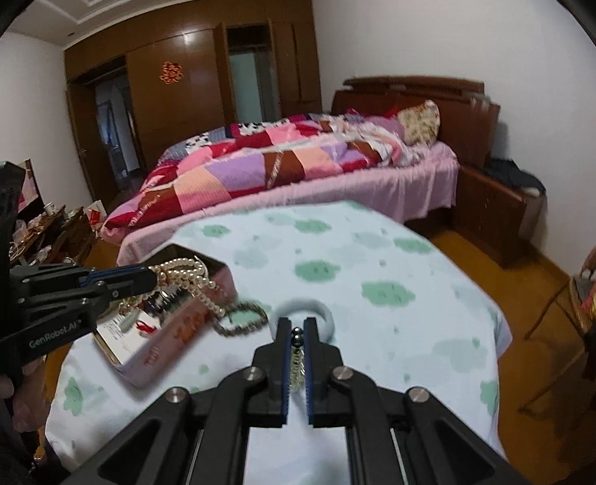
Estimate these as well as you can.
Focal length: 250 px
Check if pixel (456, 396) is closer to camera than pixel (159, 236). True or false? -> true
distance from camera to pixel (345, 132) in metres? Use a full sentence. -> From the look of it, pixel (345, 132) is 1.5 m from the camera.
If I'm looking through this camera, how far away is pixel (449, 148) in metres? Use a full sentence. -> The camera sees pixel (449, 148) at a depth of 1.4 m.
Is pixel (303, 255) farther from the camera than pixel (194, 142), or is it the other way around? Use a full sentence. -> Between pixel (303, 255) and pixel (194, 142), the one lying at greater depth is pixel (194, 142).
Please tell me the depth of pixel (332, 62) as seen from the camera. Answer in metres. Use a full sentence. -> Along the camera's viewing axis, pixel (332, 62) is 2.7 m out.
